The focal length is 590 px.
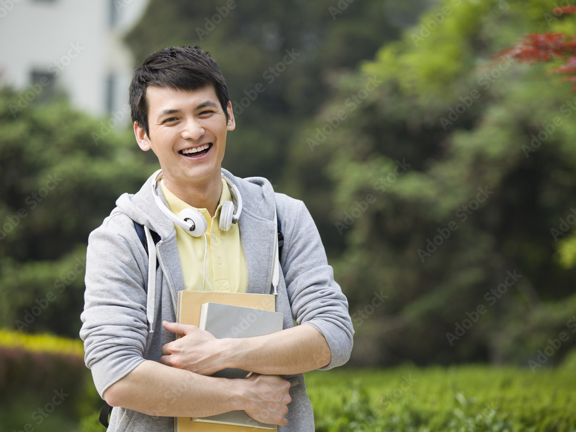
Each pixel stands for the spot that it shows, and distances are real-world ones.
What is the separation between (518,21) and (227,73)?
7.01 metres

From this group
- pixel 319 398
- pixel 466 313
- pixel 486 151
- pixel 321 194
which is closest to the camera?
pixel 319 398

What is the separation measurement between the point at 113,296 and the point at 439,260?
7850mm

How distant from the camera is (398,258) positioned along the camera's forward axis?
8.99 m

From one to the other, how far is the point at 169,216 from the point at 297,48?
12.7 m

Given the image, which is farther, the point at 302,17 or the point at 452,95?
the point at 302,17

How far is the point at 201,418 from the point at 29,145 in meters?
9.08

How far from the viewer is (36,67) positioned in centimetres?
1397

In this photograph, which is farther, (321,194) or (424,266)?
(321,194)

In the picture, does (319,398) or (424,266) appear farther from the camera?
(424,266)

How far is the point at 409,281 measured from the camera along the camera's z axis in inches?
360

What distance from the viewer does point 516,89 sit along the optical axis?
819 centimetres

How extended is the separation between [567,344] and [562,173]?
249cm

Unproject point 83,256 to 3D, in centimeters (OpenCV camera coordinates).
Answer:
(-316, 62, 927)

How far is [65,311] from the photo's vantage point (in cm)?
935

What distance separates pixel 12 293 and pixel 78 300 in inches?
36.8

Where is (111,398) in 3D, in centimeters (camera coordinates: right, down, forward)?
(-42, 44, 143)

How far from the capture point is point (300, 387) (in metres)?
1.66

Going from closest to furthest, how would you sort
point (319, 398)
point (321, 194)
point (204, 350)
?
1. point (204, 350)
2. point (319, 398)
3. point (321, 194)

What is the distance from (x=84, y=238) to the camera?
33.6ft

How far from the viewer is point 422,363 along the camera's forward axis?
33.5ft

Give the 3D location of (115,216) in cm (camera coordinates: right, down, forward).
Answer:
(-48, 0, 166)

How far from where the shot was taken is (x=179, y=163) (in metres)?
1.65
